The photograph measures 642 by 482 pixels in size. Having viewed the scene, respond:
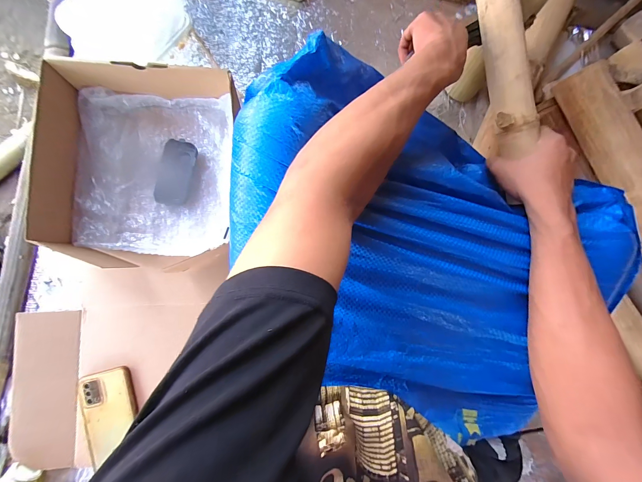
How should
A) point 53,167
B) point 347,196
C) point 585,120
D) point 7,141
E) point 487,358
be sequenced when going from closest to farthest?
point 347,196, point 487,358, point 53,167, point 585,120, point 7,141

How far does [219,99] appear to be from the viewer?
18.58 inches

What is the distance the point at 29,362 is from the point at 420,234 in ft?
1.931

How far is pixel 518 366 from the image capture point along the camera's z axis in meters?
0.348

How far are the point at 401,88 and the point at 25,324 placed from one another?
0.609m

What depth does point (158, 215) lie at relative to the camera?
469mm

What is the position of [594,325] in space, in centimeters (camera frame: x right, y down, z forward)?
(26.8, 8.2, 27.2)

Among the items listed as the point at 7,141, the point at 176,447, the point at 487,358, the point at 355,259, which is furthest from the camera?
the point at 7,141

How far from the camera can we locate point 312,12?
0.545m

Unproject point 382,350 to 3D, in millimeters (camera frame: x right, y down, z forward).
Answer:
(72, 127, 321)

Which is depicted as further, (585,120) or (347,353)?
(585,120)

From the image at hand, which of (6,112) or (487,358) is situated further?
(6,112)

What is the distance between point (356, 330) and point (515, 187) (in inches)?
10.70

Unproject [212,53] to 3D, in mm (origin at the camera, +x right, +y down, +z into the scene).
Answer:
(-200, -346, 513)

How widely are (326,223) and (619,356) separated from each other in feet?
1.003

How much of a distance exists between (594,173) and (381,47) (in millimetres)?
457

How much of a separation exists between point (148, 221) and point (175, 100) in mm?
211

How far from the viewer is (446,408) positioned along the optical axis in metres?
0.342

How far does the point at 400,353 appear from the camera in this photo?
12.78 inches

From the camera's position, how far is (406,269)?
308 mm

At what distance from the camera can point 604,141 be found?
459 millimetres

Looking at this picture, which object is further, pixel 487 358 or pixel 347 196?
pixel 487 358

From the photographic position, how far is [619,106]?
44.1cm
